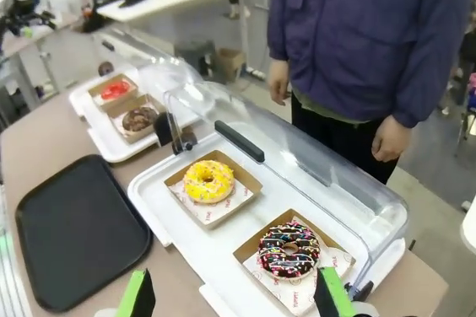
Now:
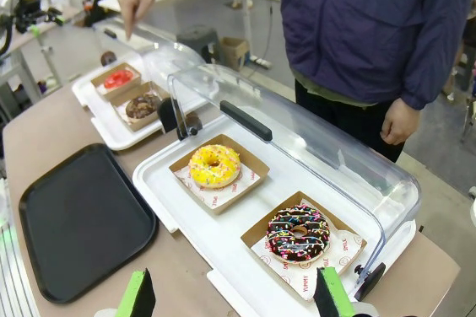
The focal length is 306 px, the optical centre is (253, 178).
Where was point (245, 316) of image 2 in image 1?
out of view
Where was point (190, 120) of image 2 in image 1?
[185, 136]
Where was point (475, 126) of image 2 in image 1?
[469, 141]
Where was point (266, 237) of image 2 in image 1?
[257, 253]
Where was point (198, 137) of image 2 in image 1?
[193, 152]
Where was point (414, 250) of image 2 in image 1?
[403, 268]
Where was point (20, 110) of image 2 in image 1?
[17, 115]
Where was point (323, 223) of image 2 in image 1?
[314, 241]
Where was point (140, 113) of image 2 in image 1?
[136, 126]
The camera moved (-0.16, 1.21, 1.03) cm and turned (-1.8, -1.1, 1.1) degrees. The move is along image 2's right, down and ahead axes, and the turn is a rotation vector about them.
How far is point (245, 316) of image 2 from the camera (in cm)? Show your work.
Match in image 1: out of view, so can't triangulate
Depth by eye ~ 38.2 cm
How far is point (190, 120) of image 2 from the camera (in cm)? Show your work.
Match in image 1: (185, 136)
Lens distortion: small
Corrected for the turn = (185, 136) rotated by (1.8, 1.1, -1.1) degrees = (190, 128)
Parallax in y = 128 - 120 = 8 px, too small to triangulate
Depth by eye ~ 63.7 cm
